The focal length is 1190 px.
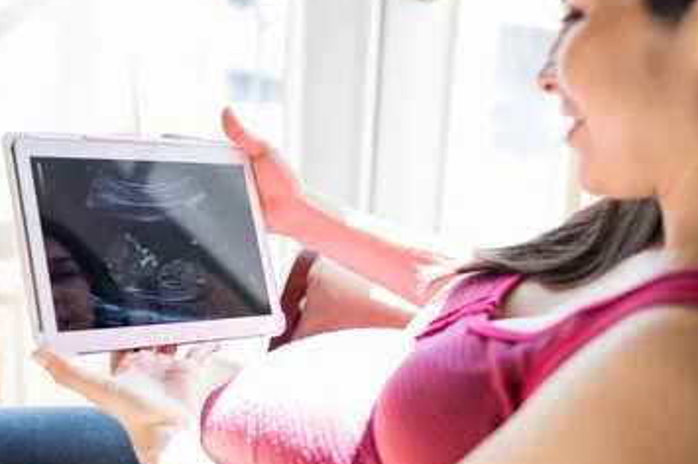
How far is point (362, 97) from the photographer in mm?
1632

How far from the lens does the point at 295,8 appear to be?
166 centimetres

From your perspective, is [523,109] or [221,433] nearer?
[221,433]

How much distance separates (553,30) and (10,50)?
2.57 feet

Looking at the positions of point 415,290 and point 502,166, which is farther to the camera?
point 502,166

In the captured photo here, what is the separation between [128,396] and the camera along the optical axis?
961 mm

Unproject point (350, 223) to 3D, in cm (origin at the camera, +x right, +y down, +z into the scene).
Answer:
(0, -1, 126)

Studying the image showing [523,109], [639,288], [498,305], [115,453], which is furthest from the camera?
[523,109]

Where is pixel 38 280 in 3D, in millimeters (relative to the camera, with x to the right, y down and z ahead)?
(-263, 41, 993)

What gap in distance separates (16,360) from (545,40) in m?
0.97

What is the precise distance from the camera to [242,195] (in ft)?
3.82

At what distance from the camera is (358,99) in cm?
164

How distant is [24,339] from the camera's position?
186 cm

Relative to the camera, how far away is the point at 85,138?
106 centimetres

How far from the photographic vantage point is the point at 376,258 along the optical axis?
124 cm

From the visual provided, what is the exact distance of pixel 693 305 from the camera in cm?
71

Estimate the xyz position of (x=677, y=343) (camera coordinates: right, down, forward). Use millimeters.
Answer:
(186, 63, 692)

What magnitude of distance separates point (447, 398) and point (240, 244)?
1.21 feet

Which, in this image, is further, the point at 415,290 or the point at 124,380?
the point at 415,290

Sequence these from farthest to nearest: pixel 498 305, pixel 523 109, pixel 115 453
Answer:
pixel 523 109, pixel 115 453, pixel 498 305

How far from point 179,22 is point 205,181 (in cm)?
68

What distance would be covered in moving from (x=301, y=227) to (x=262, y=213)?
0.06 metres

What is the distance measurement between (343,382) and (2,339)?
104 cm
